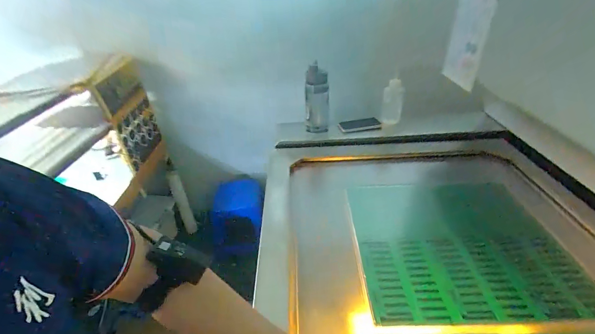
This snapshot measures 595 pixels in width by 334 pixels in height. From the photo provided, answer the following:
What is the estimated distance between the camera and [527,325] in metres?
0.538

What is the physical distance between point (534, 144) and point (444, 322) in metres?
0.685

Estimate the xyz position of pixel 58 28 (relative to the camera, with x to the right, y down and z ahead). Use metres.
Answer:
(-1.009, -0.586, 1.222)

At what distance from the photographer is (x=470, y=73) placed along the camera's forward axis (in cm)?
94.7

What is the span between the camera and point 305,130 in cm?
114.3

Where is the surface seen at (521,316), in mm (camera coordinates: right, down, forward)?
(425, 284, 551)

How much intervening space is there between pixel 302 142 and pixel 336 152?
0.141 meters

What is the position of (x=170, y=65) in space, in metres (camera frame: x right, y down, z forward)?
(-0.538, -0.433, 1.231)

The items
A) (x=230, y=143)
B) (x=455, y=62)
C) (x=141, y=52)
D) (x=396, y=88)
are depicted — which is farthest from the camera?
(x=230, y=143)

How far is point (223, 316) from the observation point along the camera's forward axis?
389mm

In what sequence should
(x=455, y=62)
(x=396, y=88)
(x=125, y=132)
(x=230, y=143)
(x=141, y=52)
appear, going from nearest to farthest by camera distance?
(x=455, y=62), (x=396, y=88), (x=141, y=52), (x=125, y=132), (x=230, y=143)

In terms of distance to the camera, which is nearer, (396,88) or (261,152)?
(396,88)

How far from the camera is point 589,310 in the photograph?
0.549 m

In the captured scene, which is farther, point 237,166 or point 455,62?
point 237,166

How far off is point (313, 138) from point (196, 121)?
29.97 inches

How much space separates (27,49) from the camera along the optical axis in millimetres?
1079

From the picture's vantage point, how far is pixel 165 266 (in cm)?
35.3

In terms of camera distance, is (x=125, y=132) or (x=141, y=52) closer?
(x=141, y=52)

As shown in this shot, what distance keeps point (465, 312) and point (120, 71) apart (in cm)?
149.8

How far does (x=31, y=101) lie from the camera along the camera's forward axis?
1027 millimetres

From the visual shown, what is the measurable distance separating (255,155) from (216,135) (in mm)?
240

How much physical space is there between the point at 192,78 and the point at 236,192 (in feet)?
2.509

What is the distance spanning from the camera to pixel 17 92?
101.8 centimetres
